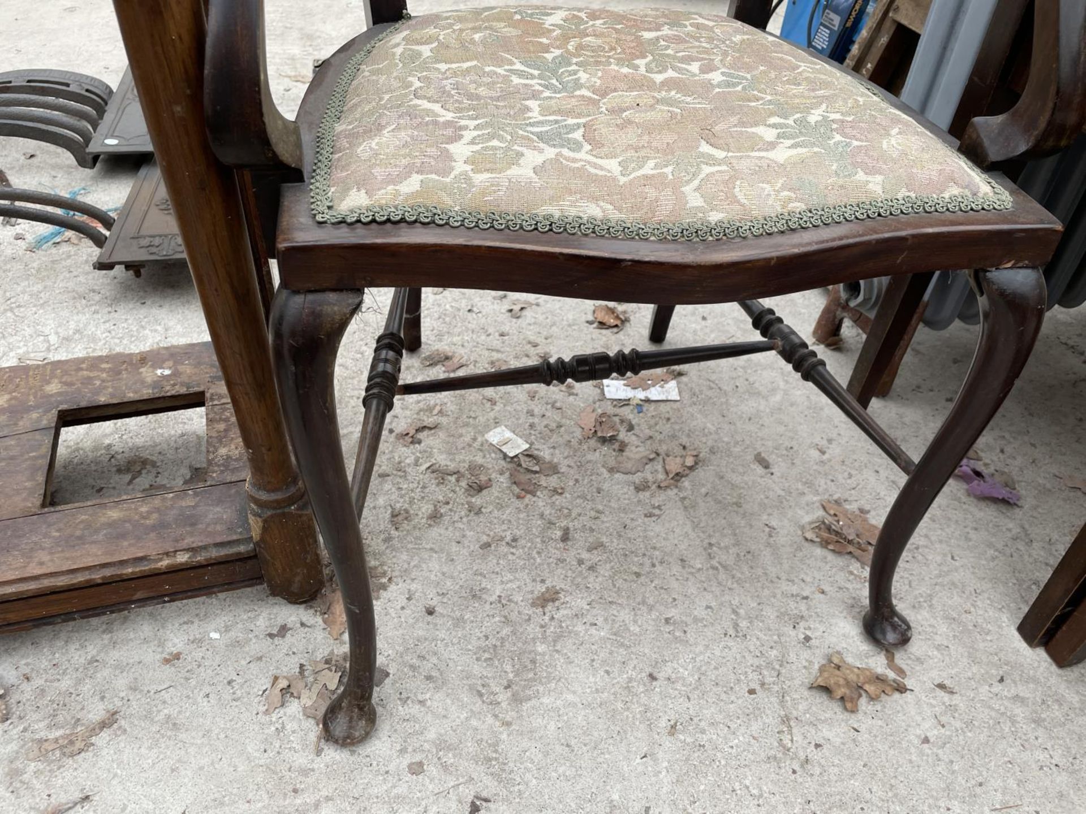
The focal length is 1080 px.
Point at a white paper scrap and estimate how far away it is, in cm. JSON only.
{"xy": [641, 394], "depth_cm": 116.7}
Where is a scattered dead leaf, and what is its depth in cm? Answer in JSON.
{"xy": [854, 682], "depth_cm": 86.9}
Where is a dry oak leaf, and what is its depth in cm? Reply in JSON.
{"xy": [72, 739], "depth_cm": 81.7}
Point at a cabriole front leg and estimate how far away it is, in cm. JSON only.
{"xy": [327, 481], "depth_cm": 68.4}
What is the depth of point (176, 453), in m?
1.064
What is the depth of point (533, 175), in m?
0.652
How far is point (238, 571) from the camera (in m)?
0.882
